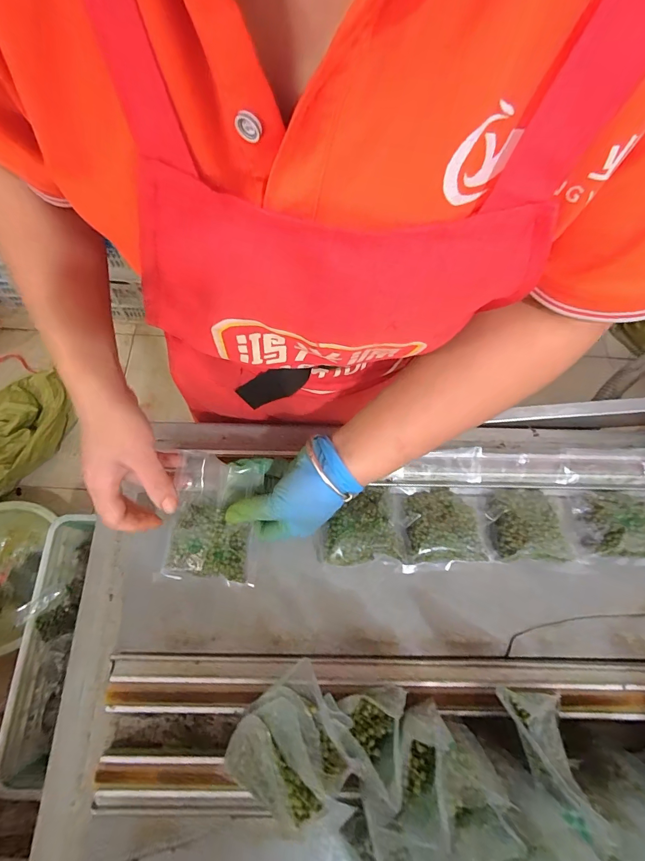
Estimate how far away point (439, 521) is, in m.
0.404
